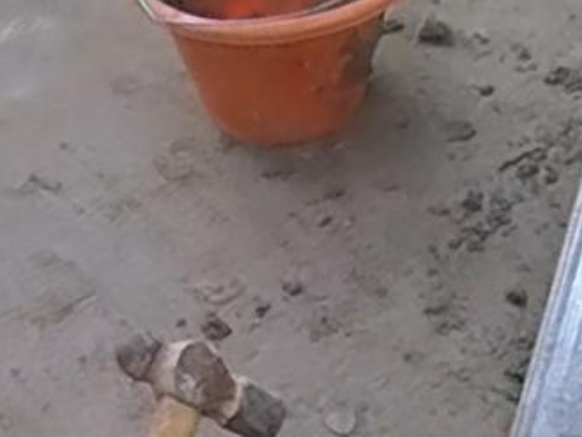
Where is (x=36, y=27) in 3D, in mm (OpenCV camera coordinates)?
(-276, -207, 1079)

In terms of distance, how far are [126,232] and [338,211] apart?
18.2cm

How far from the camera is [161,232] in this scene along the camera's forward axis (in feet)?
2.795

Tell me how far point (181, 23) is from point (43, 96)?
0.263m

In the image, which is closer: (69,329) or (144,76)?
(69,329)

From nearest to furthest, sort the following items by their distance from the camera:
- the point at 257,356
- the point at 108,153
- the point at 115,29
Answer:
1. the point at 257,356
2. the point at 108,153
3. the point at 115,29

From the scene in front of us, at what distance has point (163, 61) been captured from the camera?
39.81 inches

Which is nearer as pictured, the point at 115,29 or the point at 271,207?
the point at 271,207

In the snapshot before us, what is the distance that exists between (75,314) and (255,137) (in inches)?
9.41

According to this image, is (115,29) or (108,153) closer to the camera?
(108,153)

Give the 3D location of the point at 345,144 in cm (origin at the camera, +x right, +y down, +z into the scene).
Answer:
(5.0, -6.8, 92.7)

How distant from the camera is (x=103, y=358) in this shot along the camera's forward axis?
756 mm

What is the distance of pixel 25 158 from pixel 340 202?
297 millimetres

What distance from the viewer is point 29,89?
0.998m

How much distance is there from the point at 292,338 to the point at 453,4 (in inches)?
18.41

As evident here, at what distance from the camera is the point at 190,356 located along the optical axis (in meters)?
0.524

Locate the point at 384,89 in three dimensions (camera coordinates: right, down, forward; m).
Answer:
(0.091, -0.125, 0.976)

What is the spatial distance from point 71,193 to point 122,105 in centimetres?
12.7

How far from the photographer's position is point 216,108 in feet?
2.931

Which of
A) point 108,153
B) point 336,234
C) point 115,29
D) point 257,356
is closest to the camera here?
point 257,356

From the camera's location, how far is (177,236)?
0.846 m

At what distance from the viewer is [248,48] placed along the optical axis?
0.816 meters

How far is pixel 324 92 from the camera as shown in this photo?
87.0 centimetres
